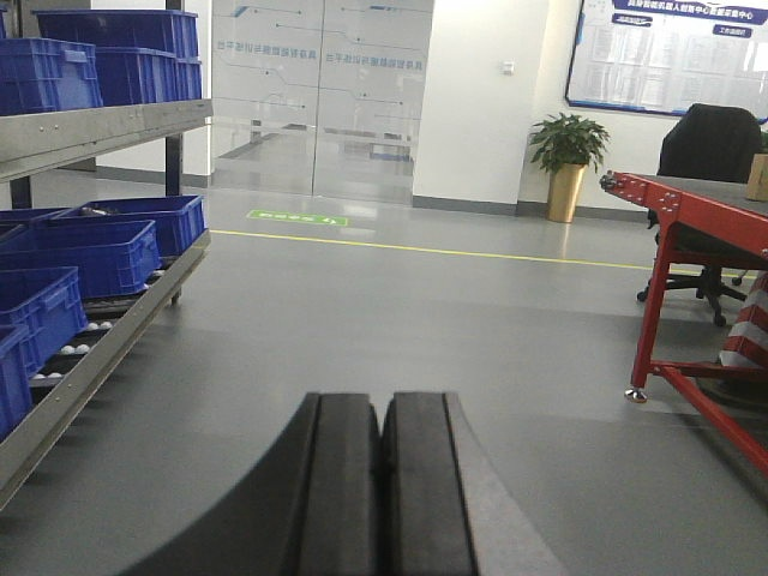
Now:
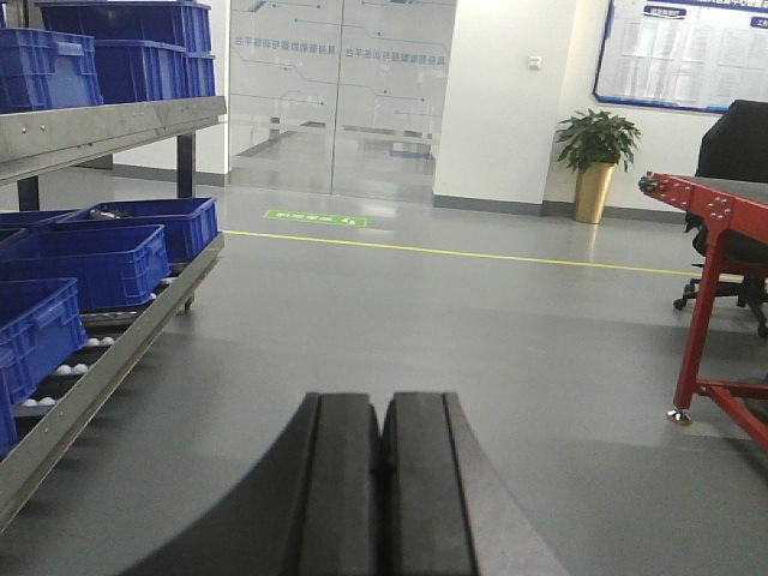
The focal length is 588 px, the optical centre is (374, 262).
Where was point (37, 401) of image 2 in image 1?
[46, 375]
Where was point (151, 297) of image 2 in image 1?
[144, 287]
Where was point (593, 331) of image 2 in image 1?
[561, 321]
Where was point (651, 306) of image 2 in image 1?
[616, 298]
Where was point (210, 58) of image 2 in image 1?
[197, 63]
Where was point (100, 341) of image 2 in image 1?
[99, 325]
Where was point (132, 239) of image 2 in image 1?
[125, 233]
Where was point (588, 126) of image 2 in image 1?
[560, 129]
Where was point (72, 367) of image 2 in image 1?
[75, 348]
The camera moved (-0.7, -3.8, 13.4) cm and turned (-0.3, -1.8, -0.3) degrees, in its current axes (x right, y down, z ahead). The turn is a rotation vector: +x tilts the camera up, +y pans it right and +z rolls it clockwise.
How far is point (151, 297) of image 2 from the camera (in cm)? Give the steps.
Same point in image 1: (144, 287)
Lens distortion: small
With the camera's turn undone = (144, 287) rotated by (0.3, 1.8, 0.3) degrees = (165, 283)
Parallax in x = 165 - 151 = 14 px
Pixels from centre = 165 - 374 = -209 px
Depth = (focal length · move right - pixels from centre · move ahead) / parallax = (588 · (-0.7) - (-209) · 13.4) / 14 = (-411.6 - (-2800.6)) / 14 = 2389 / 14 = 170.6 cm
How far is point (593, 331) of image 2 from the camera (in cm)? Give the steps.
Same point in image 1: (561, 321)
Lens distortion: small
With the camera's turn undone = (561, 321) rotated by (0.3, 1.8, 0.3) degrees = (581, 320)
Parallax in x = 581 - 593 = -12 px
Pixels from centre = 581 - 374 = 207 px
Depth = (focal length · move right - pixels from centre · move ahead) / parallax = (588 · (-0.7) - 207 · 13.4) / (-12) = (-411.6 - 2773.8) / (-12) = -3185.4 / (-12) = 265.4 cm
